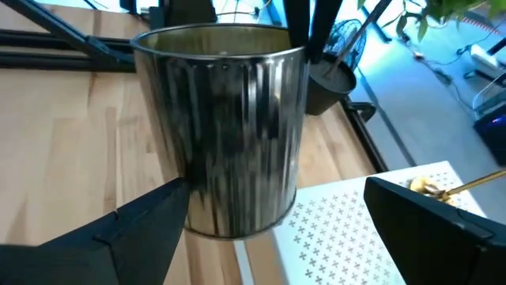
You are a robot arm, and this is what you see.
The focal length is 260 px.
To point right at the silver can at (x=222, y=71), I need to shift 2 cm left and 5 cm up.
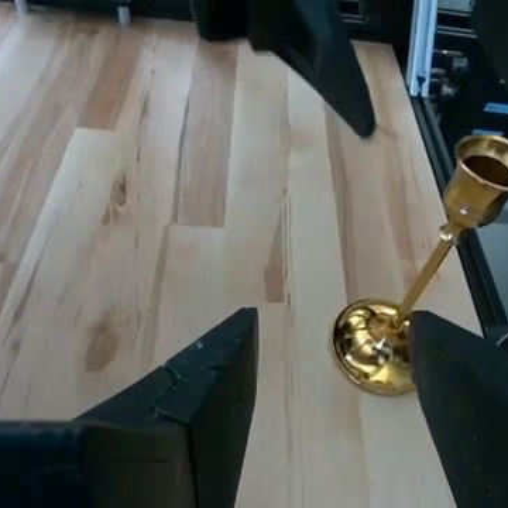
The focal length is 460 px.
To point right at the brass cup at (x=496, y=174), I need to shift 7 cm right and 3 cm up.
